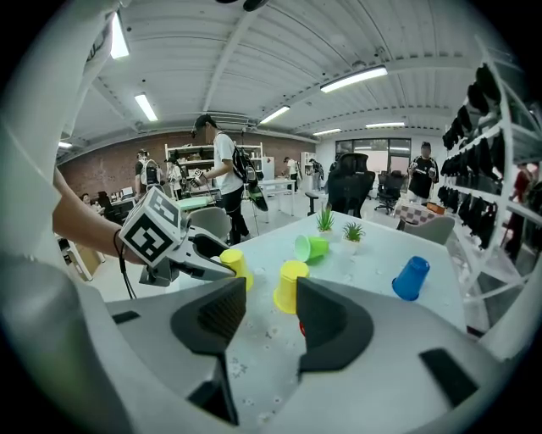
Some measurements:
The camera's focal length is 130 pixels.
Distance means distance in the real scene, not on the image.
distance pixel (x=294, y=251) and pixel (x=237, y=137)
15.6 ft or so.

How much distance separates the camera from pixel (x=294, y=251)?
Maybe 1.2 ft.

What depth would a depth sensor at the camera report for pixel (x=237, y=137)?
Around 13.1 ft.

Looking at this photo, what's the depth of pixel (x=248, y=109)?
Maybe 10.0 ft.

Pixel (x=303, y=115) from pixel (x=287, y=284), distance?
roughly 16.1 ft

